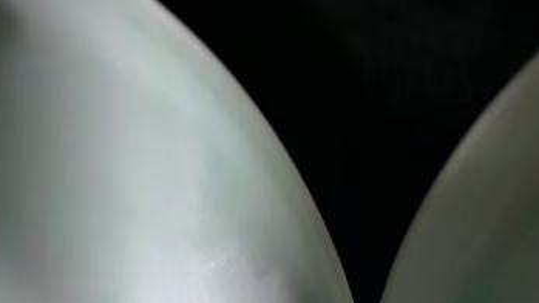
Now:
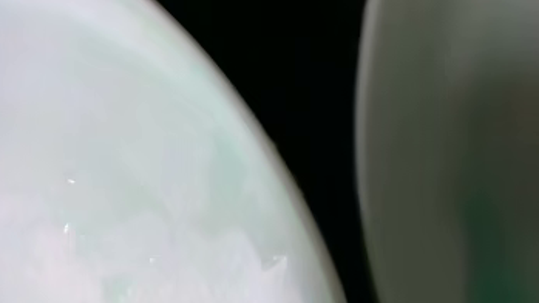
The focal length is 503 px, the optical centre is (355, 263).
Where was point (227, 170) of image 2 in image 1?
out of view
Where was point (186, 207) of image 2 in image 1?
out of view
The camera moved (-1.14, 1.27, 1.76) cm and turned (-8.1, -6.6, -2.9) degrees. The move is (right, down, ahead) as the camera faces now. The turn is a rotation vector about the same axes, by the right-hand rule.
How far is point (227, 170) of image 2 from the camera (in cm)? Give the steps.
In image 1: out of view, so can't triangulate
Estimated depth ≈ 10.3 cm
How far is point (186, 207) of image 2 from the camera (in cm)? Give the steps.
In image 1: out of view, so can't triangulate
Estimated depth ≈ 10.6 cm
